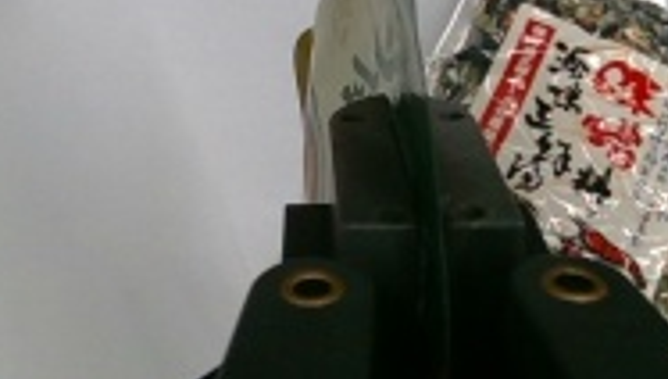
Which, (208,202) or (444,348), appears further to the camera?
(208,202)

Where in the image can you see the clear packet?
[626, 119]

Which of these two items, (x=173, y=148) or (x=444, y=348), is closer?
(x=444, y=348)

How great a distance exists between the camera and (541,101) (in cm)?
33.4

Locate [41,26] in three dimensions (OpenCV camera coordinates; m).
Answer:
(-0.135, -0.075, 0.350)

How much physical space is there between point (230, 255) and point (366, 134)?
0.241 m

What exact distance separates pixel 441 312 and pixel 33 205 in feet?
0.954

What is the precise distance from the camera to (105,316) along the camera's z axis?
12.72 inches

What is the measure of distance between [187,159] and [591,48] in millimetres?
185

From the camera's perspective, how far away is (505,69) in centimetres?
33.5

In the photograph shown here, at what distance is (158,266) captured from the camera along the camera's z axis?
32.9 centimetres

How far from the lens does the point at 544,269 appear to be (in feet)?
0.240

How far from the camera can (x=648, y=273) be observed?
0.321 meters

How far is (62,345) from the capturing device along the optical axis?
0.320 meters

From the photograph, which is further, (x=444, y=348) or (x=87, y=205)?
(x=87, y=205)

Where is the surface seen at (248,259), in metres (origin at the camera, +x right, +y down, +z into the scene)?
(-0.036, 0.028, 0.330)

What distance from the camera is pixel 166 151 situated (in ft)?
1.114
